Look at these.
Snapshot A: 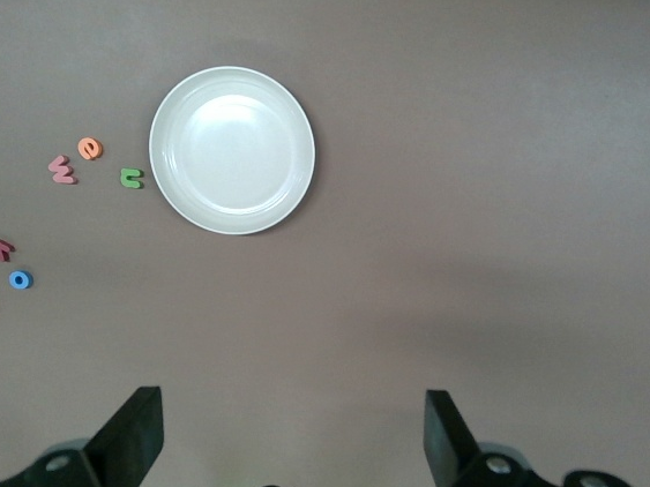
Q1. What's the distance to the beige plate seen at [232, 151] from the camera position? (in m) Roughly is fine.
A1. about 0.55 m

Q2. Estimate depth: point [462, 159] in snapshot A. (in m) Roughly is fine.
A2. about 0.56 m

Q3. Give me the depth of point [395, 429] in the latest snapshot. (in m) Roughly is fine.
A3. about 0.64 m

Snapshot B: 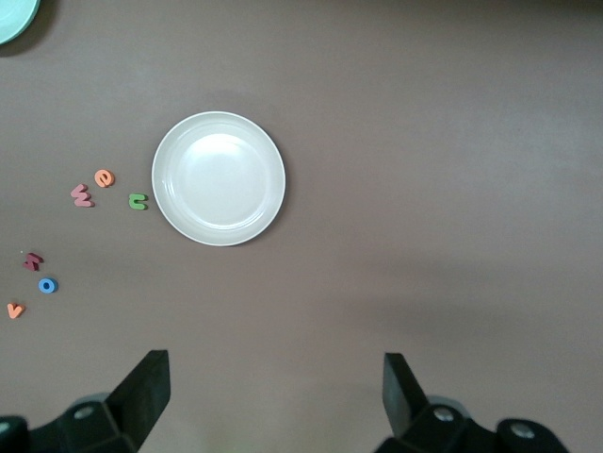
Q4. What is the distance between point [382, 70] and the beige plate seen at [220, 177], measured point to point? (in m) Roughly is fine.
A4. about 0.29 m

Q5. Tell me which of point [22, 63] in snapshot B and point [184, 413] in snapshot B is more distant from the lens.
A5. point [184, 413] in snapshot B

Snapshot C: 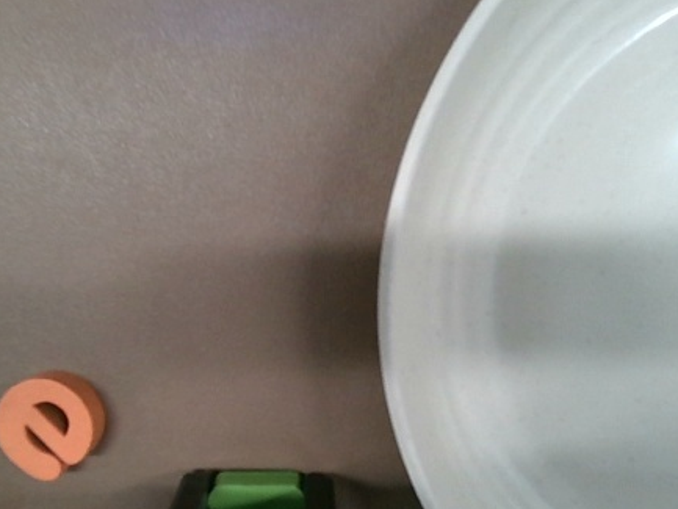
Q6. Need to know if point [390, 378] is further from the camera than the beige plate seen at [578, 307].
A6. no

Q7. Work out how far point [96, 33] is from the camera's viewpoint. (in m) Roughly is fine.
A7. about 0.14 m

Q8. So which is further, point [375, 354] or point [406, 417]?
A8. point [375, 354]

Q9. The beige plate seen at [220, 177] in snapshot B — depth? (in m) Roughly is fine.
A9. about 0.56 m

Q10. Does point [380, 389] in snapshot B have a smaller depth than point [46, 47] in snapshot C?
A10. no

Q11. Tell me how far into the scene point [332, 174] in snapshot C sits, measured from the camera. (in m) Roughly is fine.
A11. about 0.15 m

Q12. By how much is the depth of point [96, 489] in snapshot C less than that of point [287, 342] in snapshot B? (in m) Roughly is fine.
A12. 0.46 m

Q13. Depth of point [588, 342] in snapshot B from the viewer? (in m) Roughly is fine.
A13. about 0.61 m

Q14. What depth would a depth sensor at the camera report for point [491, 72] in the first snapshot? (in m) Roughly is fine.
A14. about 0.53 m

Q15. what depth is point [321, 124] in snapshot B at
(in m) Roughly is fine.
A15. about 0.55 m

